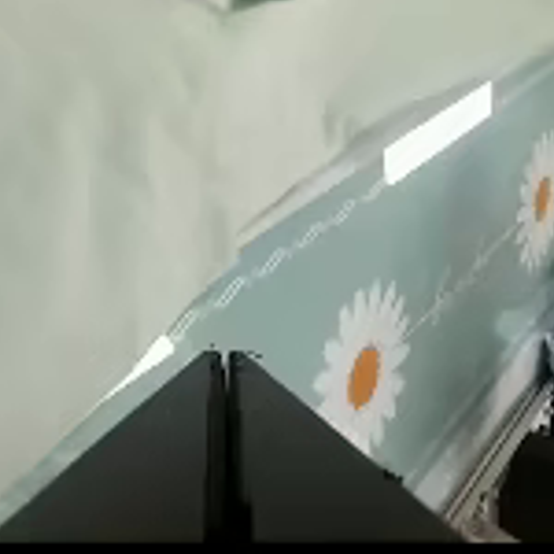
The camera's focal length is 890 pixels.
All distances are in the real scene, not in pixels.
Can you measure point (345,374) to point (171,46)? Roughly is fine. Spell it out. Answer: Twenty-five centimetres
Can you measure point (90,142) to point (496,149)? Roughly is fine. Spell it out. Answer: Forty-two centimetres
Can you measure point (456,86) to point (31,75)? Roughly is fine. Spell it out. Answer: Thirty-five centimetres
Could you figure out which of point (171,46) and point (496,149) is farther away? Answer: Point (496,149)
